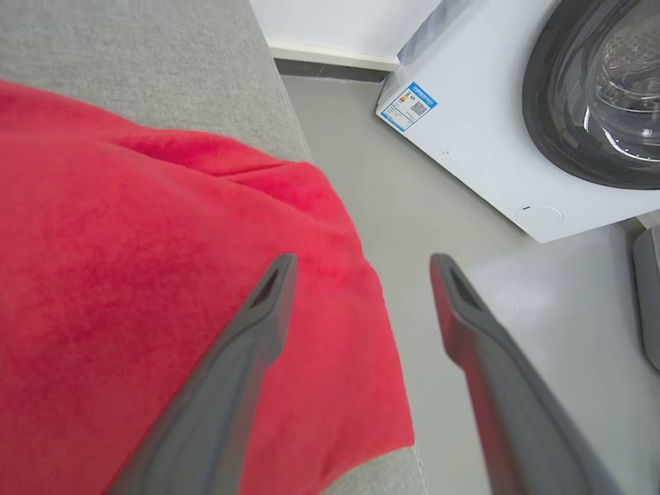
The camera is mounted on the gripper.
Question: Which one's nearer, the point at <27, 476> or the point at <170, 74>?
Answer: The point at <27, 476>

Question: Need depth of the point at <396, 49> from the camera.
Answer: Around 69.4 centimetres

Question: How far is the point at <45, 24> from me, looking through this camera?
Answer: Around 13.9 centimetres

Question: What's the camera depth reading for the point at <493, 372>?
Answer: Around 6.7 centimetres

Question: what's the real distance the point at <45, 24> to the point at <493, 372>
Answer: Around 20.4 centimetres

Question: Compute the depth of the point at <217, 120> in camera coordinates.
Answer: Around 17.3 centimetres

